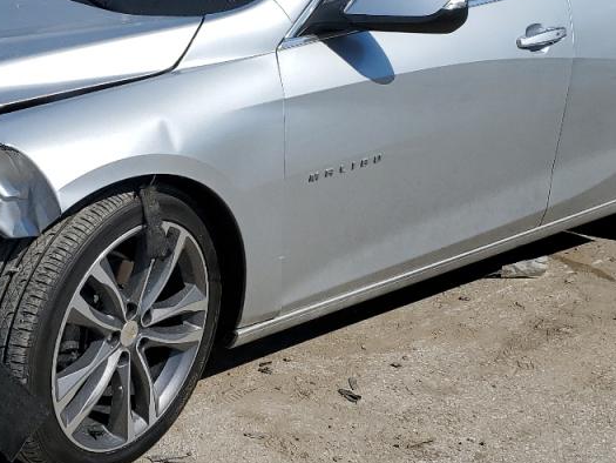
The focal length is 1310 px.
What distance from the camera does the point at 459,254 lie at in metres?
4.42

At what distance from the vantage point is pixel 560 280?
5267mm

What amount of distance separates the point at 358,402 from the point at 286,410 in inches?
9.6

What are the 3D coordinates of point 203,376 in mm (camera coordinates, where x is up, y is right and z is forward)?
(-454, -329, 4115)

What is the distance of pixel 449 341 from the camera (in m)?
4.57

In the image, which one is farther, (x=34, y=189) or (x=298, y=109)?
(x=298, y=109)

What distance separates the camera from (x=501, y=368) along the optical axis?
14.5ft

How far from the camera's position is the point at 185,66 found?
11.1 feet

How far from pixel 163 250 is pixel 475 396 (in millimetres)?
1331

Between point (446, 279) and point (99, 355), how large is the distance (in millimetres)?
2115

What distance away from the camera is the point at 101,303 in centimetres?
330

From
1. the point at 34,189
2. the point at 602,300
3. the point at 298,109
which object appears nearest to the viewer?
the point at 34,189

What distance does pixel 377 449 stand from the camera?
3.81 m

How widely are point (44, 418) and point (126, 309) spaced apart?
0.38 metres

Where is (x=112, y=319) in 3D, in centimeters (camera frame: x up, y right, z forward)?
(-22, -50, 332)

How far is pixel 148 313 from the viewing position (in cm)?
342

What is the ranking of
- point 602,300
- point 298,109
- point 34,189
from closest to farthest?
point 34,189 → point 298,109 → point 602,300

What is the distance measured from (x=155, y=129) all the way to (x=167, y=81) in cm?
17

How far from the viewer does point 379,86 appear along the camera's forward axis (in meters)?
3.81

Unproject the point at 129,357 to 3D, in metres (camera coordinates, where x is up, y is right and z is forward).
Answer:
(-0.33, -0.47, 3.42)

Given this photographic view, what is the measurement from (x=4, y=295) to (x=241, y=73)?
2.95 ft

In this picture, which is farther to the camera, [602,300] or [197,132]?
[602,300]
